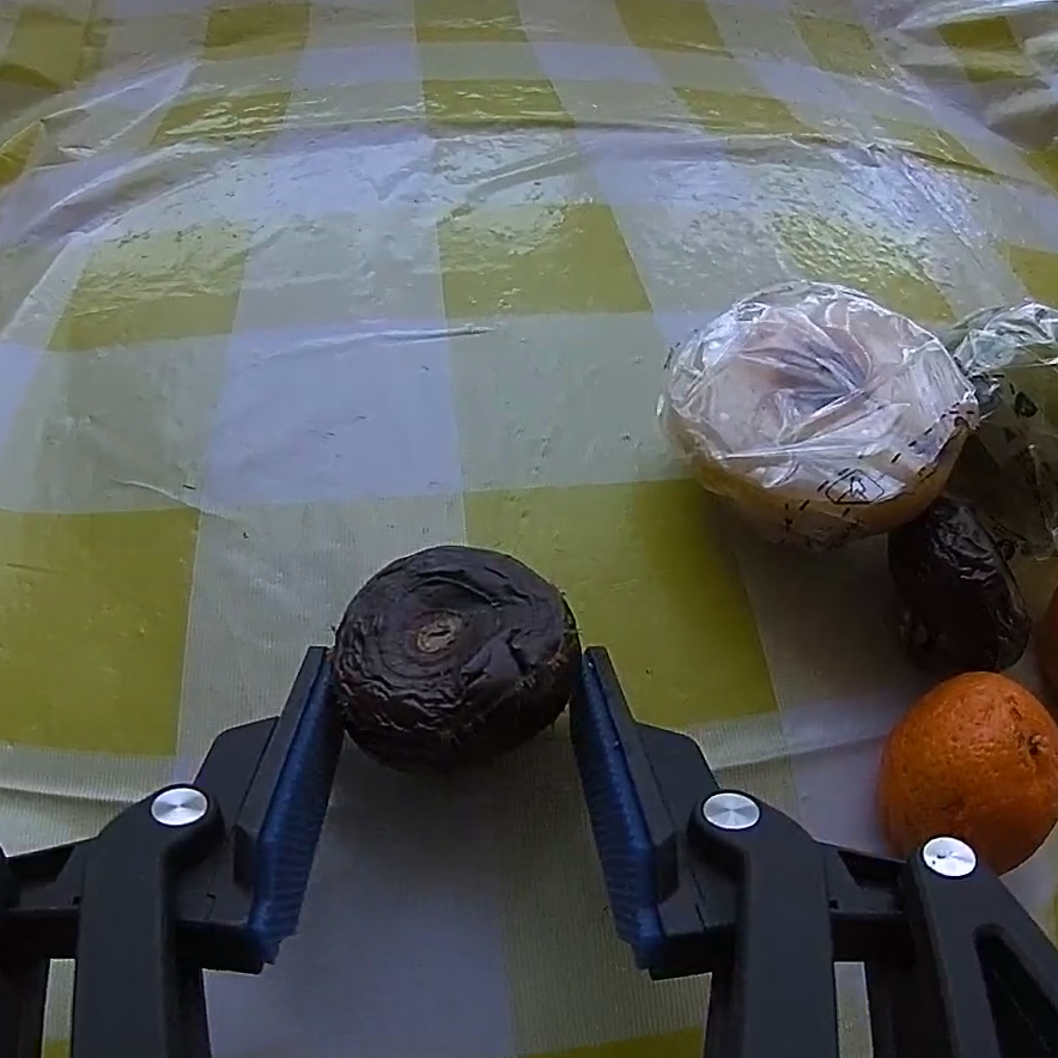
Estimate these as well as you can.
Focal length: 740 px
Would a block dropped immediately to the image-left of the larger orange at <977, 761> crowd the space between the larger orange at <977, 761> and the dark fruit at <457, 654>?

yes

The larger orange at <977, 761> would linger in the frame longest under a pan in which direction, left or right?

right

